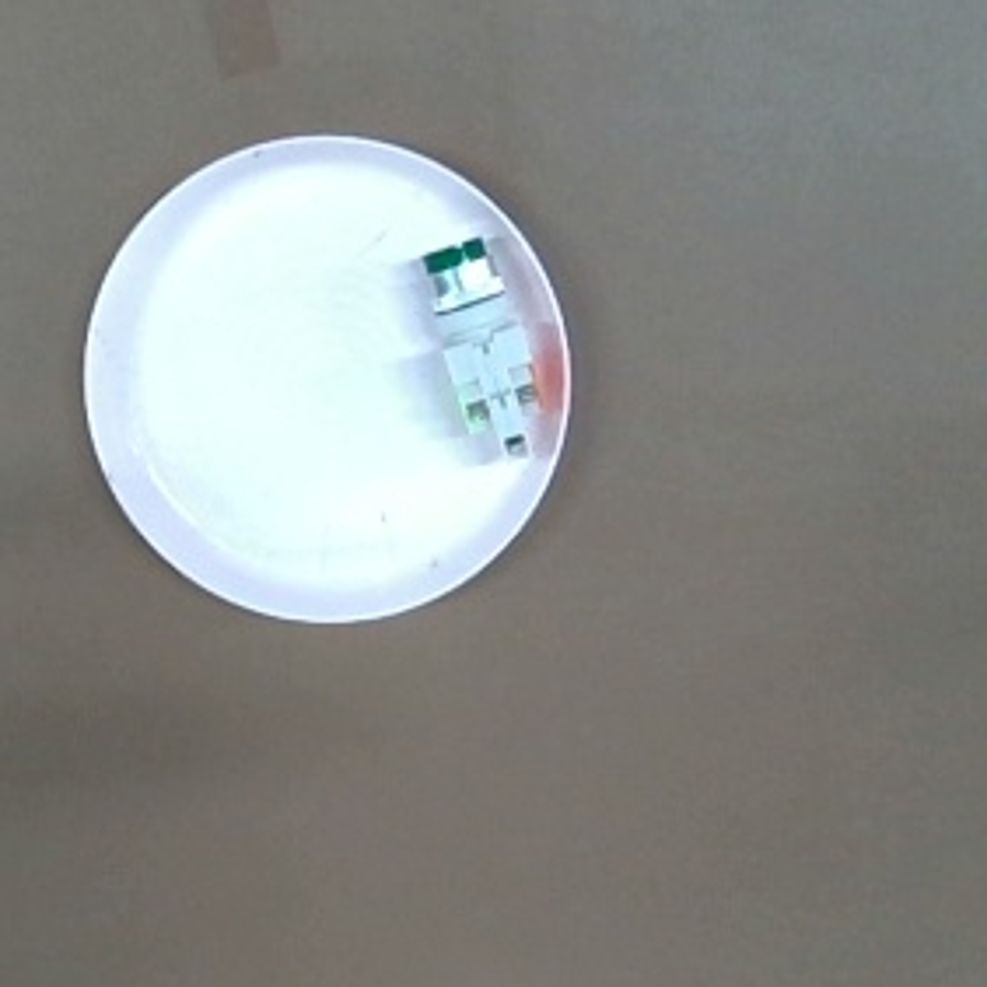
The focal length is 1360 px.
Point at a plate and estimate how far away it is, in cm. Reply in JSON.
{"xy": [281, 442], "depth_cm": 53.4}
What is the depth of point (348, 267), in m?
0.518
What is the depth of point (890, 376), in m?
0.519
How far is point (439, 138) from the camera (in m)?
0.509
